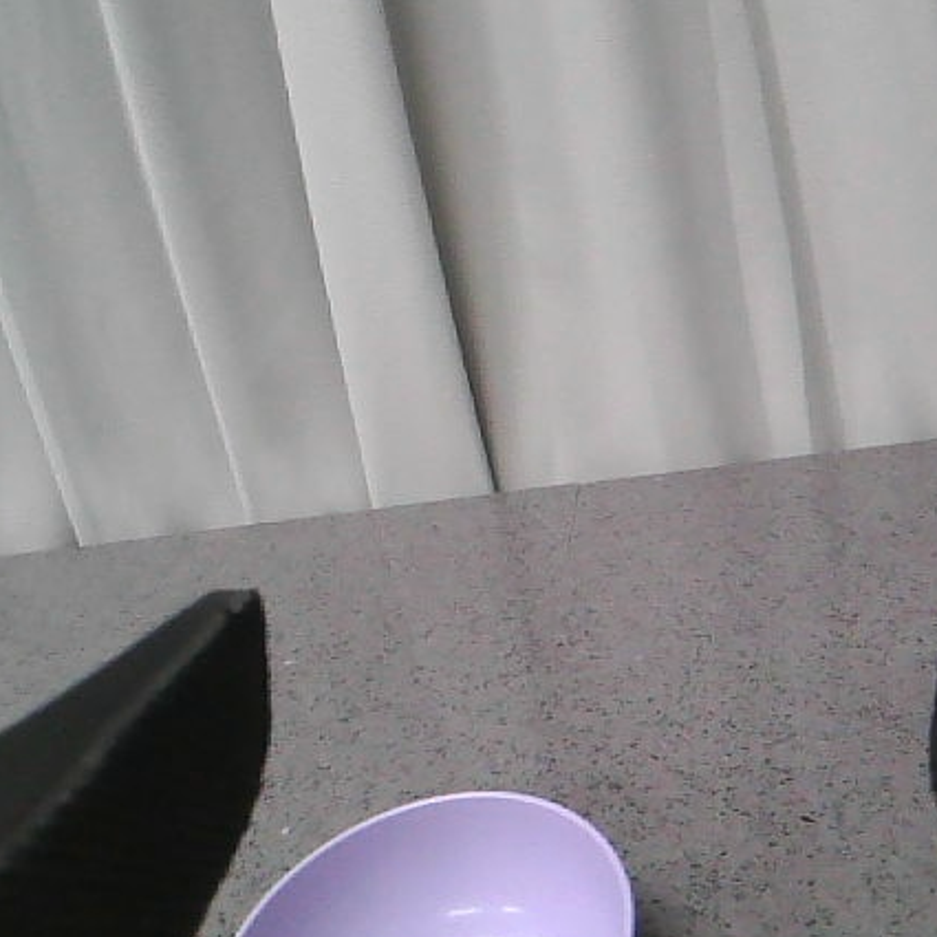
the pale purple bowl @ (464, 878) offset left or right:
5.1 centimetres to the left
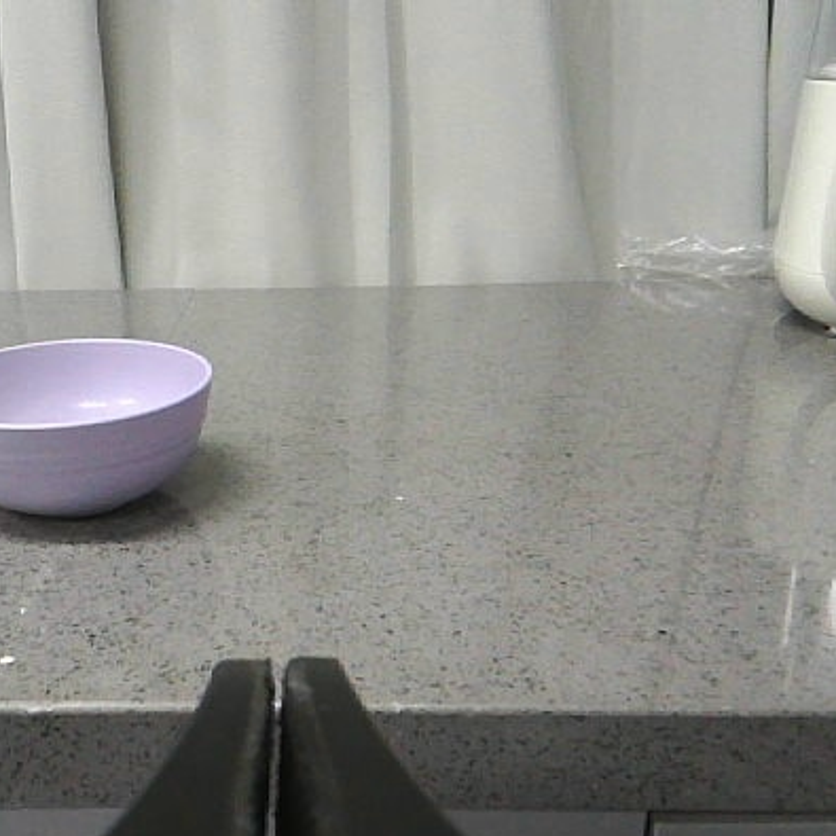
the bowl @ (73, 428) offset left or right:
7.9 centimetres to the left
